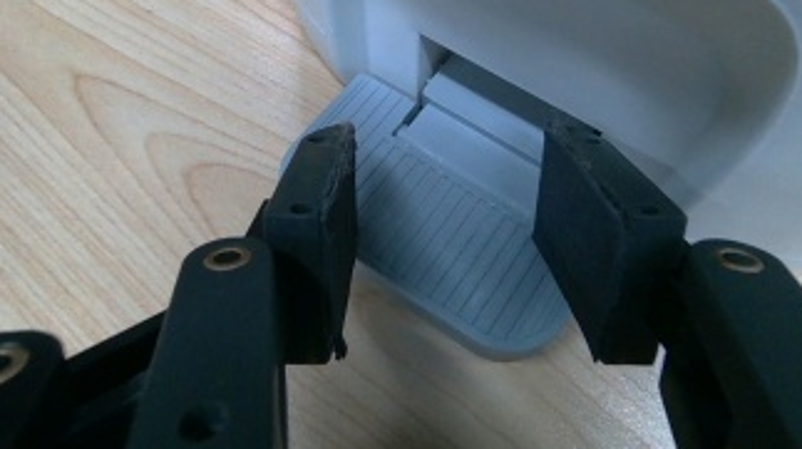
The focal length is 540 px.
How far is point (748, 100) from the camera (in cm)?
6.8
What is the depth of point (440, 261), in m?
0.110
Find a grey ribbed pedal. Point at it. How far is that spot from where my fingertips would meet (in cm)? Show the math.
Where the fingertips would meet: at (446, 184), depth ≈ 11.2 cm
Grey ribbed pedal: at (450, 249), depth ≈ 11.2 cm
Ahead = object depth − fingertip depth = 11.2 − 11.2 = 0.0 cm
Right of the fingertips ≈ 0.1 cm
Down from the fingertips ≈ 1.3 cm
Total distance = √(ahead² + right² + down²) = √(0.0² + 0.1² + 1.3²) = 1.3 cm
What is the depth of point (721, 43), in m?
0.063
